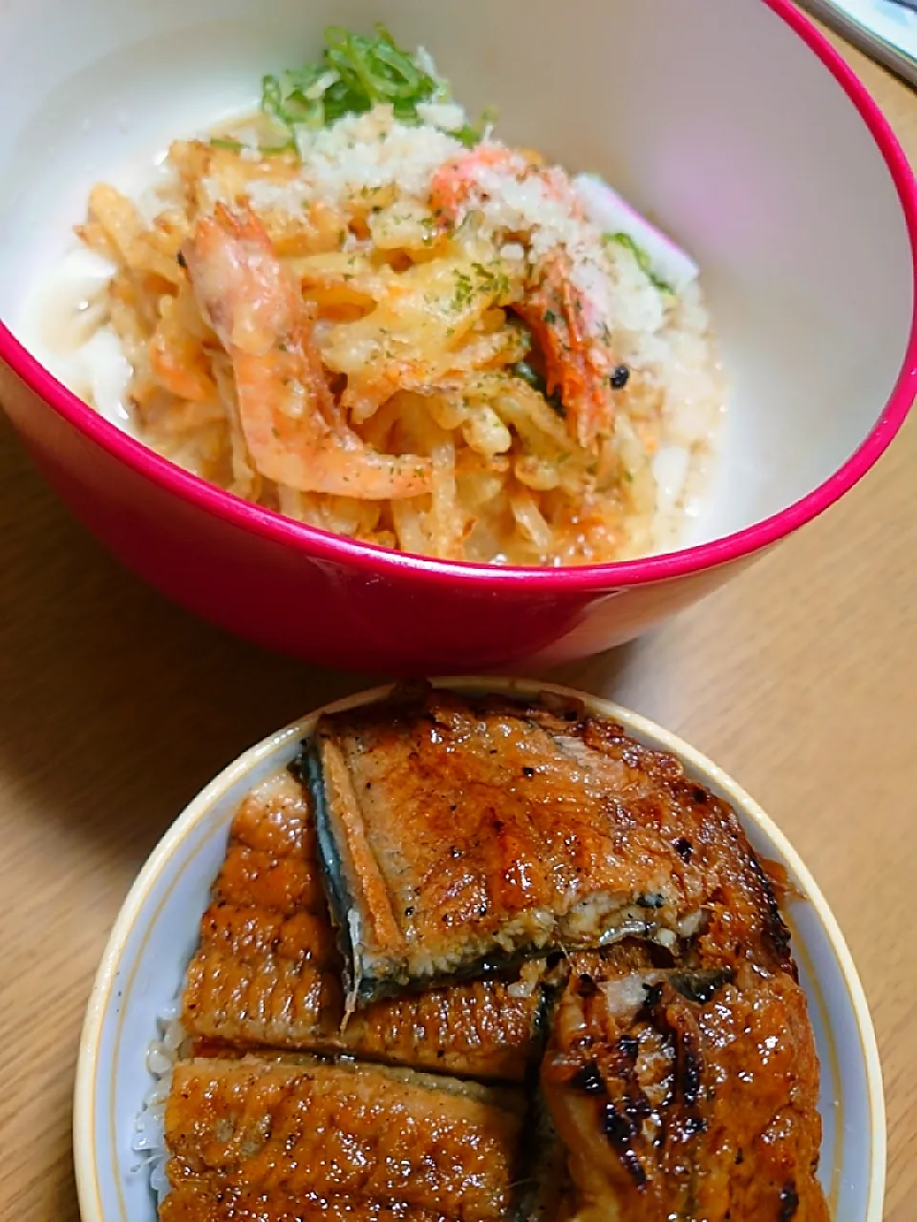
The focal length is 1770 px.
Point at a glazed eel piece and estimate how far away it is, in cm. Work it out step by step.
Position in the image: (518, 842)
Edges: (315, 812), (763, 875)
Span in pixels = √((763 - 315)² + (875 - 812)²) = 452 px
True span ≈ 7.0 cm
Distance = focal length × true span / span in pixels = 1770 × 7.0 / 452 = 27.4 cm
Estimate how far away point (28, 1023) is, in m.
0.285
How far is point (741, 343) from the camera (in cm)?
36.1
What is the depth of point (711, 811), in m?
0.289
